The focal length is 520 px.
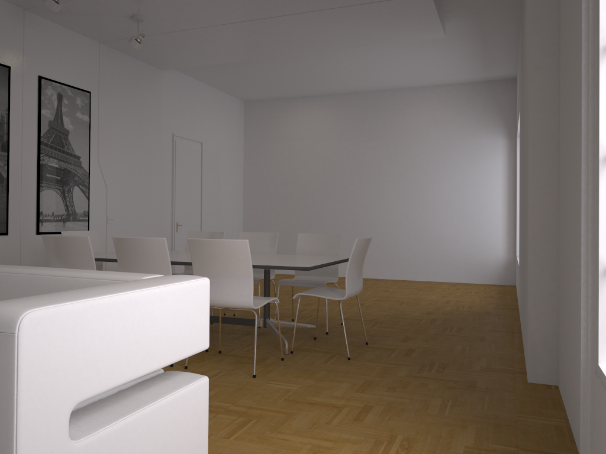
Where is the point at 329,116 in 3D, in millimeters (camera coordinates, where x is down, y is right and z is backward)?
(-1909, 517, -10081)

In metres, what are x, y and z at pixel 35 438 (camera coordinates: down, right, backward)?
(0.50, -0.60, -1.18)

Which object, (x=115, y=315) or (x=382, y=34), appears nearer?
(x=115, y=315)

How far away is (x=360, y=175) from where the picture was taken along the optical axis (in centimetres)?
984

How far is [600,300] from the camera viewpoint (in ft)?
6.33

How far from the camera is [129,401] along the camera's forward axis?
159 centimetres

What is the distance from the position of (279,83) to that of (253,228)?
300 centimetres

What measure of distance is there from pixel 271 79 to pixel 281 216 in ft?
8.96

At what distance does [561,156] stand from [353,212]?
22.0 feet

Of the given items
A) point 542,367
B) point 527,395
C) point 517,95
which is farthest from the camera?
point 517,95

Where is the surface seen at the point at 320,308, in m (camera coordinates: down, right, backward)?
(1.12, 0.21, -6.35)

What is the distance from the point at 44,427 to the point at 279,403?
6.46 ft

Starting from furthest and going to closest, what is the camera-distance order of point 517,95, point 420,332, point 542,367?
1. point 517,95
2. point 420,332
3. point 542,367

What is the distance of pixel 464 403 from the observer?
10.0 ft

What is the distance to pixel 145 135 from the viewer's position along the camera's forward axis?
299 inches

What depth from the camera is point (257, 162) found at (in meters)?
10.6

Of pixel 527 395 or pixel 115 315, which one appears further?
pixel 527 395

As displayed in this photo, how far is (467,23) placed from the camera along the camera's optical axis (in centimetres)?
644

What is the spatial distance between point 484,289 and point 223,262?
5807 mm

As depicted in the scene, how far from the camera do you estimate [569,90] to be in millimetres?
2838

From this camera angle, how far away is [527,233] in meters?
3.65

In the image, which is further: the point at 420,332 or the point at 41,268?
the point at 420,332

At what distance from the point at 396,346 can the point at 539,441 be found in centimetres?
193
